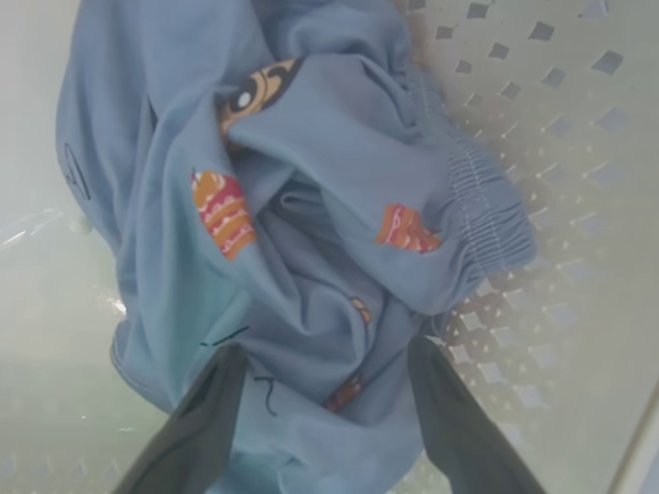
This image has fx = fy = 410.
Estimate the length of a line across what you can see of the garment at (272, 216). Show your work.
Actual size ≈ 10.7 cm
Edge pixels: (127, 312), (442, 106)
Apparent size = sqrt((442 - 127)^2 + (312 - 106)^2) = 376 px
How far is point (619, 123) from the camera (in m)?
0.096
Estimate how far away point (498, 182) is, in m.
0.107
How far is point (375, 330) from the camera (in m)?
0.102
